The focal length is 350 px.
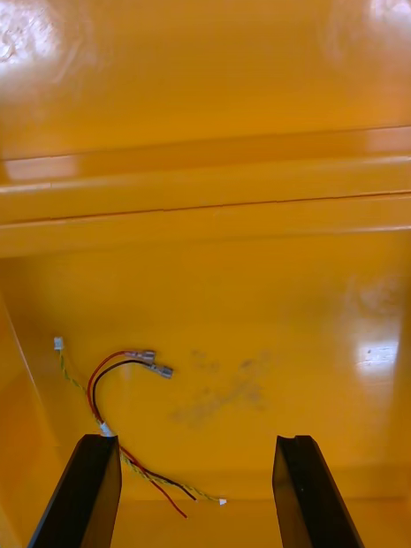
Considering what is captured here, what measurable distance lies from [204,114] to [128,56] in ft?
0.150

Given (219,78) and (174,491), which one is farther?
(174,491)

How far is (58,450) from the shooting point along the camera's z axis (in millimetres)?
287

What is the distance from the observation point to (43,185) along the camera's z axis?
133mm

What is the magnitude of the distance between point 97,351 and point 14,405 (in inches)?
2.75

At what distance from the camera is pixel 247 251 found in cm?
21.1

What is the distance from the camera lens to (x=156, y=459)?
28.9cm

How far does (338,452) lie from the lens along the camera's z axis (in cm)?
28.3

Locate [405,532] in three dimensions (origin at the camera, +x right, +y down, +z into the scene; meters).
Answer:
(0.162, 0.210, 0.283)

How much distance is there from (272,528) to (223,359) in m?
0.169

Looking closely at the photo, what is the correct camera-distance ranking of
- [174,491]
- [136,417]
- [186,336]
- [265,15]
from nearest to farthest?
1. [265,15]
2. [186,336]
3. [136,417]
4. [174,491]

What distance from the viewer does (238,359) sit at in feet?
0.803

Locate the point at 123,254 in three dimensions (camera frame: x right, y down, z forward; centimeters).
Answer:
(-5.1, -1.2, 21.4)

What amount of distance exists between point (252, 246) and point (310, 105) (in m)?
0.080

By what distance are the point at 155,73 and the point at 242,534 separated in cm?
34.4

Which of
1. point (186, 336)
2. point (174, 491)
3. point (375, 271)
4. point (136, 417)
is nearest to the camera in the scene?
point (375, 271)

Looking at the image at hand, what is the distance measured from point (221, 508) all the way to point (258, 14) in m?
0.361

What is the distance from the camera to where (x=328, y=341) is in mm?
238

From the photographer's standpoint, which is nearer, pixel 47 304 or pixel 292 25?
pixel 292 25

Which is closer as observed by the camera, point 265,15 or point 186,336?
point 265,15

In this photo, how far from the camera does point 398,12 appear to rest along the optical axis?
6.37 inches

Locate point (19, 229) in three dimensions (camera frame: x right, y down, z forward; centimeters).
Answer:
(-7.6, -1.8, 14.1)

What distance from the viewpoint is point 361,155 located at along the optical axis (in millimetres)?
131
